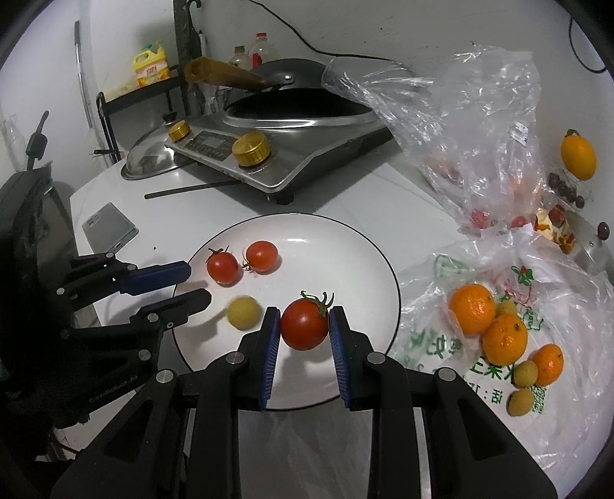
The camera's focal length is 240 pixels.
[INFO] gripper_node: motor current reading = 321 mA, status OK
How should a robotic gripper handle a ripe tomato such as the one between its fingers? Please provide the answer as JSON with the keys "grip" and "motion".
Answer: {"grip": "Apply light, even pressure on both sides to avoid bruising or splitting the skin.", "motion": "Lift and lower it slowly, and release it only once it is resting on a stable surface."}
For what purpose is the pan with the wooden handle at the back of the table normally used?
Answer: It is normally used for cooking food over heat.
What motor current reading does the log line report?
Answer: The log line reports a motor current reading of 321 mA.
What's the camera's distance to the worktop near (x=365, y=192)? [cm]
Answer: 32 cm
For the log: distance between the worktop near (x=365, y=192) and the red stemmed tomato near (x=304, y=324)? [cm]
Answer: 25 cm
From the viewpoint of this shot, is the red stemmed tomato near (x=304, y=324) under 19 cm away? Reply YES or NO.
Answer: YES
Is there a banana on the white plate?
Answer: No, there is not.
